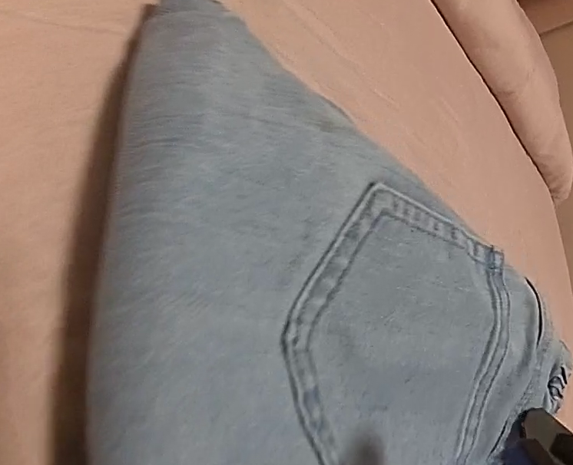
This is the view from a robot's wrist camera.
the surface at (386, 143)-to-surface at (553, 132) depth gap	397mm
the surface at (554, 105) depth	667mm
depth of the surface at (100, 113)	127mm
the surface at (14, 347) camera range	89mm
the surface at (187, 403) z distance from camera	100mm
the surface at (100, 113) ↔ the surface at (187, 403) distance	83mm
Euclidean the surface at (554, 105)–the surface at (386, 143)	557mm
